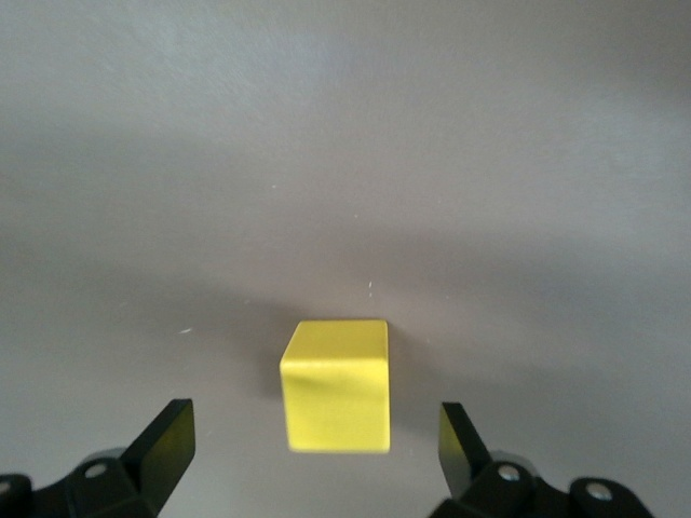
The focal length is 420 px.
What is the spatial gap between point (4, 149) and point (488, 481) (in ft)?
0.915

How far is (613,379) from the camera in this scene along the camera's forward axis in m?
0.234

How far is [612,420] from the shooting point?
0.240 meters

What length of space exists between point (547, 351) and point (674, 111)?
0.134 metres

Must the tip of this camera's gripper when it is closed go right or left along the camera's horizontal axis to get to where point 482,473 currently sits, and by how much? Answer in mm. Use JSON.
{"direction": "right", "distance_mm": 45}

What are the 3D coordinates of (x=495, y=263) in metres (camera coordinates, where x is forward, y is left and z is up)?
(0.223, -0.078, -0.002)

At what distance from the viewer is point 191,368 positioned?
0.823 ft

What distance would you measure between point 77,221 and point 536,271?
0.834 ft

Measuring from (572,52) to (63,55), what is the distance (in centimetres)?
25.2

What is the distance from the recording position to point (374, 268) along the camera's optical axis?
228mm

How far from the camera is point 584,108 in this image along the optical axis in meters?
0.201

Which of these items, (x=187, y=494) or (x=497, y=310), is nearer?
(x=497, y=310)

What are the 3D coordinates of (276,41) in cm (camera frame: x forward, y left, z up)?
(20.3, 3.5, 10.7)

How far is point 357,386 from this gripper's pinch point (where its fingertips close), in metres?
0.032

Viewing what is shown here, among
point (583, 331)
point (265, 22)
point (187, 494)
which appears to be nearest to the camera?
point (265, 22)

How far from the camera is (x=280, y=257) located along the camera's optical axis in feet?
0.755

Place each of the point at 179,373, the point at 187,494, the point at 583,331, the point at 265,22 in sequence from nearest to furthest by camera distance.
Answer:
1. the point at 265,22
2. the point at 583,331
3. the point at 179,373
4. the point at 187,494

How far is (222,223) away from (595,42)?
0.670 feet

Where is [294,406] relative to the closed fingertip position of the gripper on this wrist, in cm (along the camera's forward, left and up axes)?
(3.2, 1.5, -0.9)

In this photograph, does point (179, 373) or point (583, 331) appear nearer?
point (583, 331)

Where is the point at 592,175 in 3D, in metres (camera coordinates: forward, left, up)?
(0.208, -0.122, 0.043)

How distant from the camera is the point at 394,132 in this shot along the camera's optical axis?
0.688 feet

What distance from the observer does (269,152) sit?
216 mm

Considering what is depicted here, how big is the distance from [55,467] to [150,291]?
0.149 metres

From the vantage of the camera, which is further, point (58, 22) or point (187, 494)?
point (187, 494)

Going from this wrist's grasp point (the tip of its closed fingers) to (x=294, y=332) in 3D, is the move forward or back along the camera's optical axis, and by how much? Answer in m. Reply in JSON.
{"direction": "forward", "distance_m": 0.077}

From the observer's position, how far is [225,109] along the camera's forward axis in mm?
213
